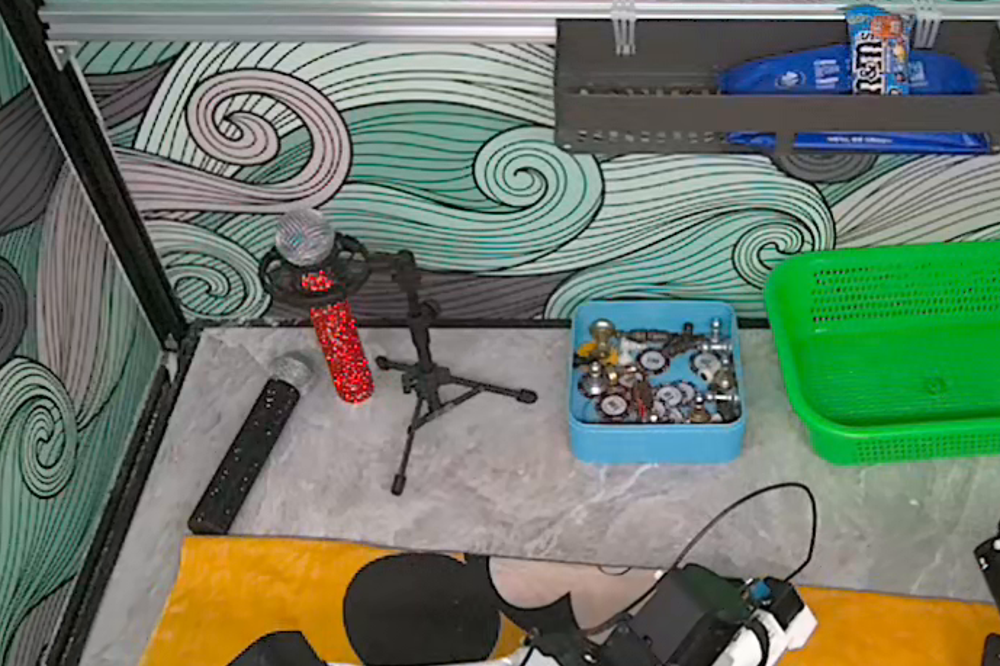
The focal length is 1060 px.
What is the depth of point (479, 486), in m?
1.098
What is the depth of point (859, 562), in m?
1.033
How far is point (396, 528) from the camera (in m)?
1.058
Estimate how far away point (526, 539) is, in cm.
104.7
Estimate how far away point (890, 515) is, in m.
1.077
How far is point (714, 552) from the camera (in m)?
1.038
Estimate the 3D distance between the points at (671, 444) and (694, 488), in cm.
5.9
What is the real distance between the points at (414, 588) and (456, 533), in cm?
8.8
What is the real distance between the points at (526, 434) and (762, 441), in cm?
25.6
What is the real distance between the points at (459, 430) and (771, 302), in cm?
36.4
